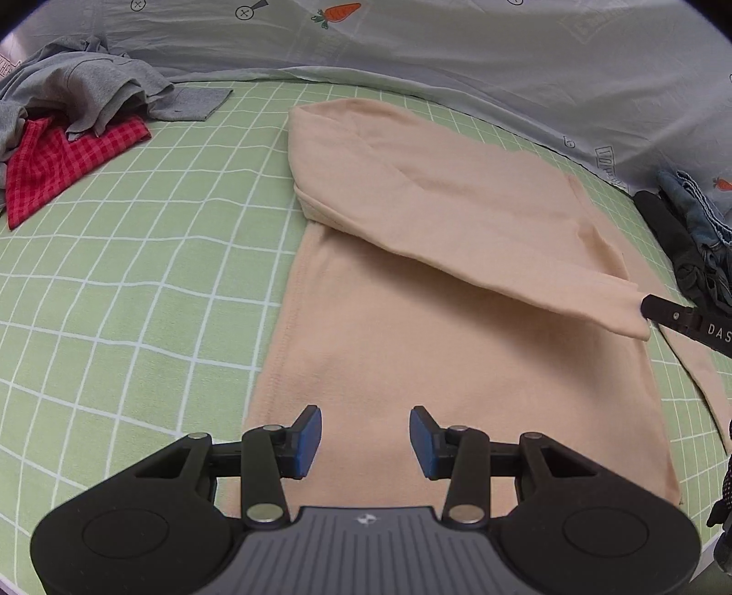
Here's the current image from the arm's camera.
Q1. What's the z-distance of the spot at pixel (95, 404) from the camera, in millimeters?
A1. 155 mm.

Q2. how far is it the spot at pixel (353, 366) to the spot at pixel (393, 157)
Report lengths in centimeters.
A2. 24.2 cm.

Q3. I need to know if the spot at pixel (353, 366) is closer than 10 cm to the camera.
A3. No.

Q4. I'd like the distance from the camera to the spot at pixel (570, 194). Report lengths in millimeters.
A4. 380 mm.

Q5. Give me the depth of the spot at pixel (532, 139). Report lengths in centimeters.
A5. 46.7 cm.

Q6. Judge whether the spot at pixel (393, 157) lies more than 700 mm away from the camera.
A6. No.

